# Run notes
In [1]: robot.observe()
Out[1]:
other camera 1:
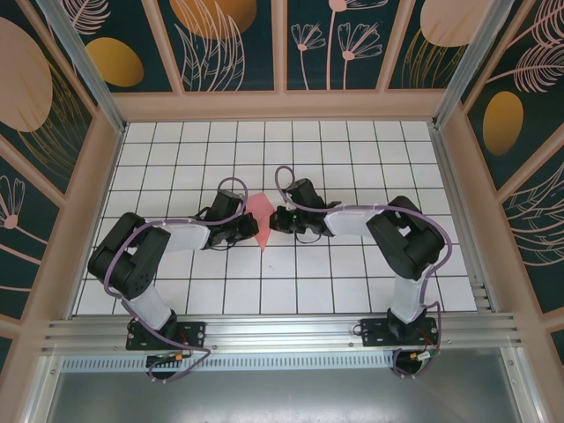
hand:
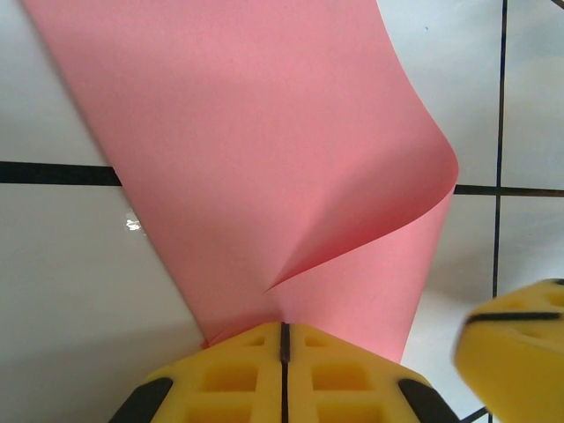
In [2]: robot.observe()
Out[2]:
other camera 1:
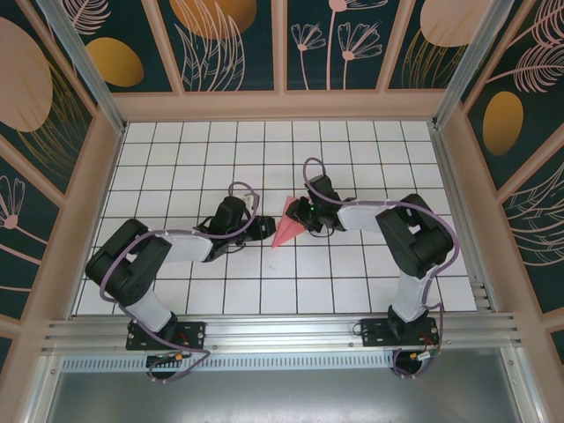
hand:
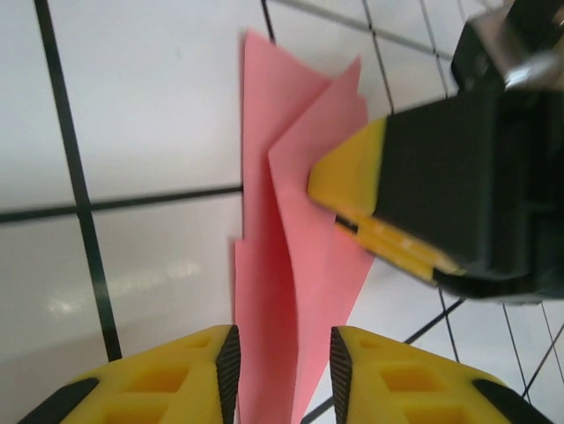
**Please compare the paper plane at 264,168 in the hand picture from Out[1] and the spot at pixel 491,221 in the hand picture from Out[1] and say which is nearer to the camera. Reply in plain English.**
The paper plane at 264,168 in the hand picture from Out[1] is nearer the lens.

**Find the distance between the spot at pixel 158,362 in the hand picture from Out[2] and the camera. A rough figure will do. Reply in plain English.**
It's about 71mm away.

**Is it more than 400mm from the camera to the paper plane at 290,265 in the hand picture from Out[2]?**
nope

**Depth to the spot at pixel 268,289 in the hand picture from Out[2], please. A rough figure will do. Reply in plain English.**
About 145mm from the camera.

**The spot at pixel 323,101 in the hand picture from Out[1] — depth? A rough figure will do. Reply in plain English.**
The spot at pixel 323,101 in the hand picture from Out[1] sits about 102mm away.

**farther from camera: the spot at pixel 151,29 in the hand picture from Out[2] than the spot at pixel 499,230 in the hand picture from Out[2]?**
yep

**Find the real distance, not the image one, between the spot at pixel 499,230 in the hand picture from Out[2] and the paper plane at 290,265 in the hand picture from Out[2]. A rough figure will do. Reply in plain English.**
Somewhere around 81mm.

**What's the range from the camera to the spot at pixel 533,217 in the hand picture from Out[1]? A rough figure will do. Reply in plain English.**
About 176mm.

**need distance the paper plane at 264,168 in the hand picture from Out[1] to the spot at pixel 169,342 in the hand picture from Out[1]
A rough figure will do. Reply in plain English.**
Approximately 49mm.

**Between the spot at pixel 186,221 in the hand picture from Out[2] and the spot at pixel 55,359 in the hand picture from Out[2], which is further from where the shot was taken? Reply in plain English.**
Probably the spot at pixel 186,221 in the hand picture from Out[2].

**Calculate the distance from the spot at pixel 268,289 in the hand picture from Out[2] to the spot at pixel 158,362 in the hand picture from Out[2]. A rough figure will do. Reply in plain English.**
Just about 77mm.

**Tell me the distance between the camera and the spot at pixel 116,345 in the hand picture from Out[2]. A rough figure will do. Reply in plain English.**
Approximately 106mm.

